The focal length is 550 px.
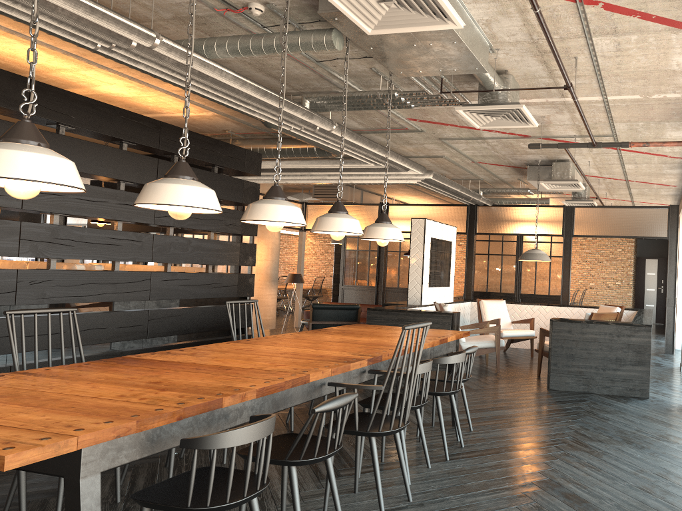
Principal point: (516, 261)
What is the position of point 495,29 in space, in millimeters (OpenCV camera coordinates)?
(-162, -1688, 4037)

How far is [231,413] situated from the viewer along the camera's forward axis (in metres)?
2.26

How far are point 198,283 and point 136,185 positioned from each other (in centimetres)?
122

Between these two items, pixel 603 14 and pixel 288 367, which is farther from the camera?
pixel 603 14

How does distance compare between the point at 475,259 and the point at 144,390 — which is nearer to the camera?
the point at 144,390

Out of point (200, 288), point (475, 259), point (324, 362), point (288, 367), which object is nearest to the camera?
point (288, 367)

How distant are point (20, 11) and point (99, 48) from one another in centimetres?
48

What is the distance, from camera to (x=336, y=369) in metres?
2.92

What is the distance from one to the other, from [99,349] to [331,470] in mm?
3908

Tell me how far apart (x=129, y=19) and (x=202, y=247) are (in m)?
3.33

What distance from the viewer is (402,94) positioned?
4.96 metres

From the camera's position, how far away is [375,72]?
4.97 m

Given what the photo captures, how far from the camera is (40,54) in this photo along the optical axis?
4.90 m

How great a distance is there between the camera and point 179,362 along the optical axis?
9.38 feet

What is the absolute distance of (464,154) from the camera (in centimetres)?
830

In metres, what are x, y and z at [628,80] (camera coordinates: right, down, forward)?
(0.99, -1.62, 4.96)

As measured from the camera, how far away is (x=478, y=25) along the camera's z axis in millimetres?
3935

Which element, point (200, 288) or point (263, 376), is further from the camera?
point (200, 288)

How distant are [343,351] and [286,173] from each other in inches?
225

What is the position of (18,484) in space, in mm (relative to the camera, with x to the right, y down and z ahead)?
(-2224, 1000, 2476)

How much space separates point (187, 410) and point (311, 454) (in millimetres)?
662

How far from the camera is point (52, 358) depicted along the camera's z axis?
4.78m

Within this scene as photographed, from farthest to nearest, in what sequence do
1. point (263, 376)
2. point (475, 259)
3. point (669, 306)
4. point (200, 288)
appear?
1. point (475, 259)
2. point (669, 306)
3. point (200, 288)
4. point (263, 376)
